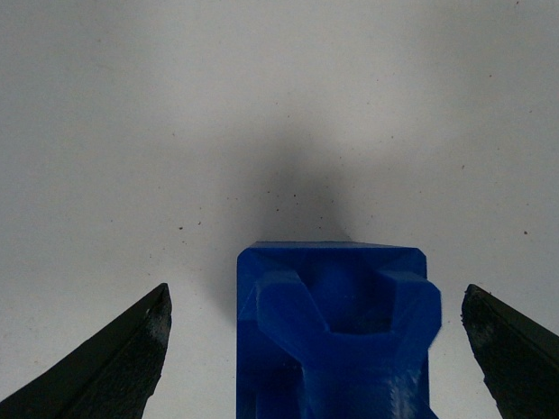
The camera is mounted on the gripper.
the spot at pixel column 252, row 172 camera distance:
15 cm.
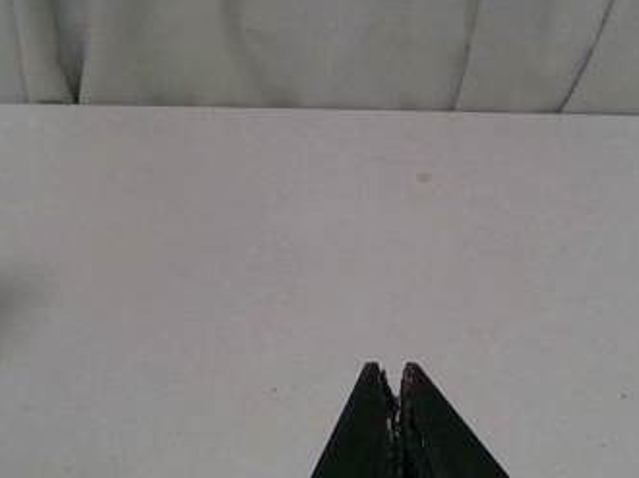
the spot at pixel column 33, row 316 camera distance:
38 cm.
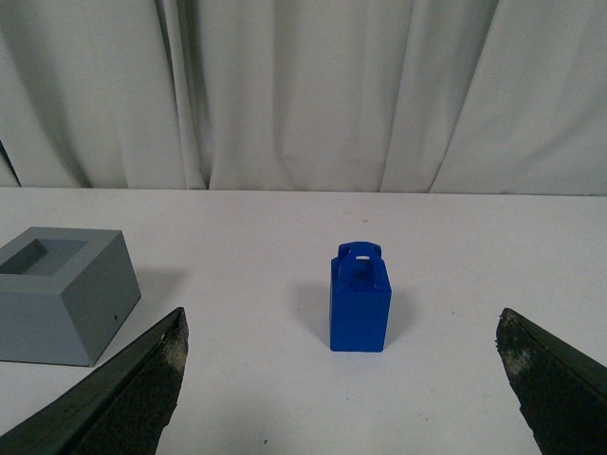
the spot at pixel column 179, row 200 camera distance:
60 cm.
